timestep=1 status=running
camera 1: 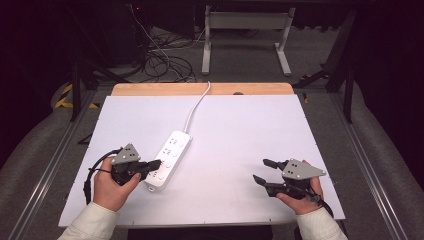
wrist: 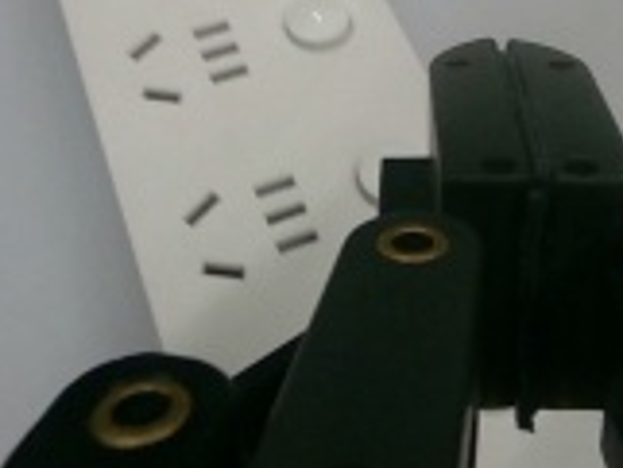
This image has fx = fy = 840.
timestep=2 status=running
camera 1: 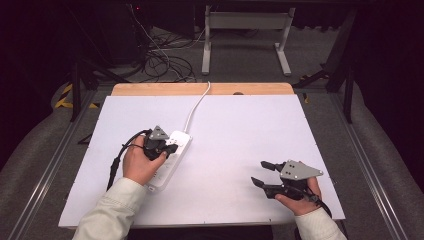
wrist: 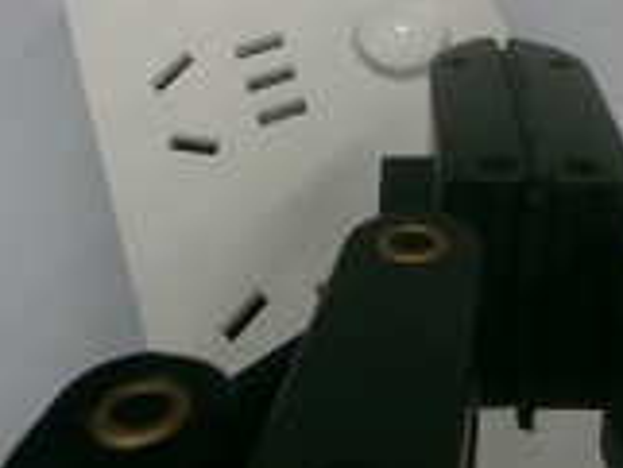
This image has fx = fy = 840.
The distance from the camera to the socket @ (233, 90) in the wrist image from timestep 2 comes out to 13.8 cm.
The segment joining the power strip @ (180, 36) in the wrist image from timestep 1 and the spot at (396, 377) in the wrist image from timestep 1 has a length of 13.9 cm.
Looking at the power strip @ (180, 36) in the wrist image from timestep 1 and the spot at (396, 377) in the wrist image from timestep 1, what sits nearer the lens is the spot at (396, 377) in the wrist image from timestep 1.
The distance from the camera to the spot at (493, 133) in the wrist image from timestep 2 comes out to 8.8 cm.
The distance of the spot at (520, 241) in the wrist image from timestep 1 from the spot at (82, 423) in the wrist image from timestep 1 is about 4.4 cm.
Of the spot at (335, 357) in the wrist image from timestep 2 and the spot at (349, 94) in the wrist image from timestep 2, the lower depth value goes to the spot at (335, 357) in the wrist image from timestep 2.
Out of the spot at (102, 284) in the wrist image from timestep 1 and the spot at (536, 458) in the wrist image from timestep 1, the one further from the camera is the spot at (102, 284) in the wrist image from timestep 1.
